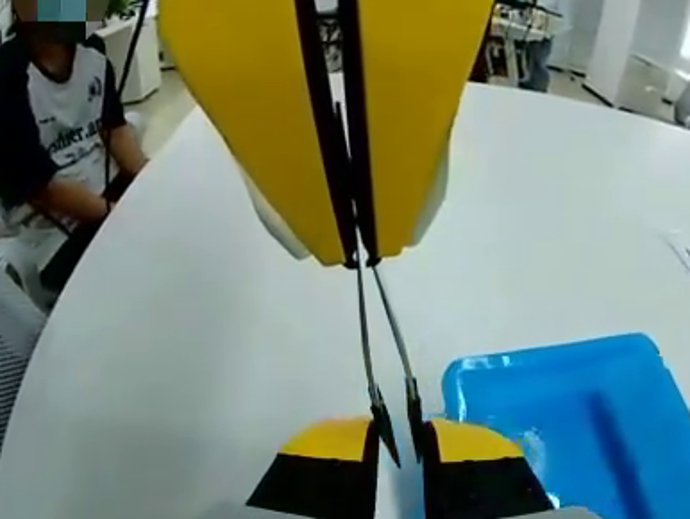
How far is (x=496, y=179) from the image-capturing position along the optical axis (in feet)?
1.186

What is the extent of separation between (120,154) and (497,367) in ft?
3.014

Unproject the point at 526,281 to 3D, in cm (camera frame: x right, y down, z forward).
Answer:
(13.3, 1.7, 25.6)

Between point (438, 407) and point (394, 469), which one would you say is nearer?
point (394, 469)

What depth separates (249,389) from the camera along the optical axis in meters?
0.199

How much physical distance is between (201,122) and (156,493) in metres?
0.456

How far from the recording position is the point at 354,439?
9.1 cm

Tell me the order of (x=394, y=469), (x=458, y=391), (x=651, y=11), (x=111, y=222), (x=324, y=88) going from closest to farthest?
1. (x=324, y=88)
2. (x=458, y=391)
3. (x=394, y=469)
4. (x=111, y=222)
5. (x=651, y=11)

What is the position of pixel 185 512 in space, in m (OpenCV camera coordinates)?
(-0.084, 0.122, 0.144)

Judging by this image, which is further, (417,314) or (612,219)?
(612,219)

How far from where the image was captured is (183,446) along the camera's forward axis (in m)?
0.170

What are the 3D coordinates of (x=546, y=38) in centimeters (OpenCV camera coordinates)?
(120.3, -139.7, 182.5)

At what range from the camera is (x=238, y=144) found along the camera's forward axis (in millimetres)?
50

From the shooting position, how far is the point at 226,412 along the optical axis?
187 millimetres

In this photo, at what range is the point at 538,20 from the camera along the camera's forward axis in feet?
5.668

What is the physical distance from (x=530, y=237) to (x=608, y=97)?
4.012 metres

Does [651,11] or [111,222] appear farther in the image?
[651,11]

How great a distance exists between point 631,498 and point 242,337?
0.246 metres

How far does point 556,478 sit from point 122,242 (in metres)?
0.354

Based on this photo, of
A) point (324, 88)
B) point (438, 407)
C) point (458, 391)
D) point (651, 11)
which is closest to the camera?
point (324, 88)

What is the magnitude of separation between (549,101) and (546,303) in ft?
1.761

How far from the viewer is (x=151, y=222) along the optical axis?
12.14 inches

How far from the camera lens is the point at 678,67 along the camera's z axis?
8.311 feet
